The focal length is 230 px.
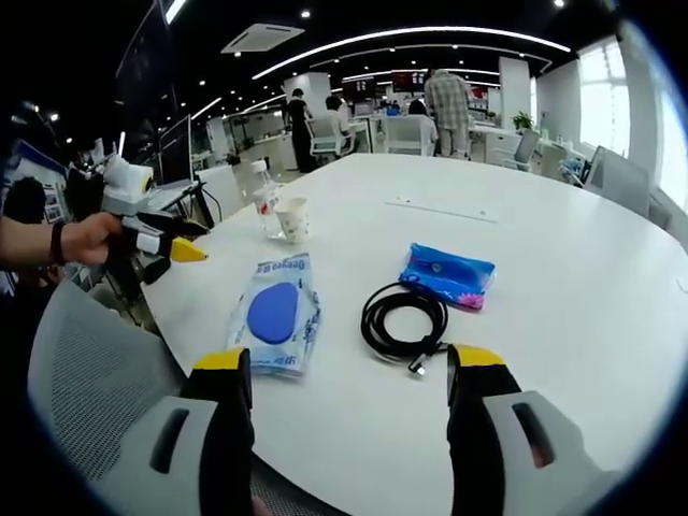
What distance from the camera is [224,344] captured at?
266 mm

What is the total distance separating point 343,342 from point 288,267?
16.4 cm

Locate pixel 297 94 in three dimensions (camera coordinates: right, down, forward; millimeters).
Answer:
(-825, -2662, 3020)

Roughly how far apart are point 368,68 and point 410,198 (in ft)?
19.996

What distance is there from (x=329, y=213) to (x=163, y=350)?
1.555ft

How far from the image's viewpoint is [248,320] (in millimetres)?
287

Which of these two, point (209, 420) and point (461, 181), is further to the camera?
point (461, 181)

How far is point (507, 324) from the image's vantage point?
0.752 feet

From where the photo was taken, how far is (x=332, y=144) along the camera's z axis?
2.759 meters

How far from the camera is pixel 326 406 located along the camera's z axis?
0.626 ft

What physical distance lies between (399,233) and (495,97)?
19.169 feet

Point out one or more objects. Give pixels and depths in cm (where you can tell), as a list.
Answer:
- wipes pack [274, 318]: 28.8 cm
- cup [291, 218]: 41.6 cm
- blue packet [445, 275]: 29.8 cm
- grey mesh chair [91, 376]
- cable [402, 323]

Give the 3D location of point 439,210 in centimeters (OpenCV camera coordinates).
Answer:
(21.8, -10.5, 50.1)

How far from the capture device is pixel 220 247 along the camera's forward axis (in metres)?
0.497

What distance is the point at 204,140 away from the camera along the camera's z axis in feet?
15.192

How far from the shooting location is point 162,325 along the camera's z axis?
299mm

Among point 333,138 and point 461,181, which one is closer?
point 461,181

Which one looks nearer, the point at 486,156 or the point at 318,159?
the point at 486,156
